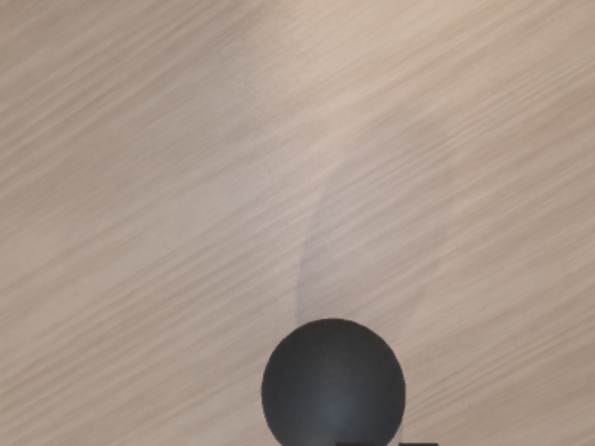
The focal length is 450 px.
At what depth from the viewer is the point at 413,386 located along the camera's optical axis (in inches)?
7.80

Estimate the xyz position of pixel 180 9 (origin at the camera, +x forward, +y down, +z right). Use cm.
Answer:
(18.8, -8.5, -4.7)

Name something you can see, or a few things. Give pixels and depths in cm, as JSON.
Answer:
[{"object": "ball", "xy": [332, 391], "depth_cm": 14.5}]

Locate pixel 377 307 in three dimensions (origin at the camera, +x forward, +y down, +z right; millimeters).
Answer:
(195, 38, 36)

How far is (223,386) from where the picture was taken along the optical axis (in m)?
0.204

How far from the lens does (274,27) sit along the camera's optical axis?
0.186 metres

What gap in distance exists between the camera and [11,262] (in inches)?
8.03

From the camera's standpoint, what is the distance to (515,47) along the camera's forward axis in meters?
0.181

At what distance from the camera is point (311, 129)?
0.622 feet

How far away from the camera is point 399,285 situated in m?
0.194

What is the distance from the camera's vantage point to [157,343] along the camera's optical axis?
204 millimetres
